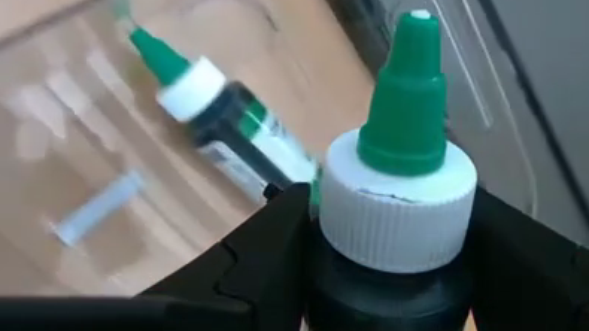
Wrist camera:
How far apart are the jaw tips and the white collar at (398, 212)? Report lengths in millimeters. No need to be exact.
around 35 millimeters
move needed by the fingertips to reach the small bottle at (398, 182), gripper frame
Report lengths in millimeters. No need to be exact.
right by 0 millimeters, then up by 19 millimeters, then back by 27 millimeters
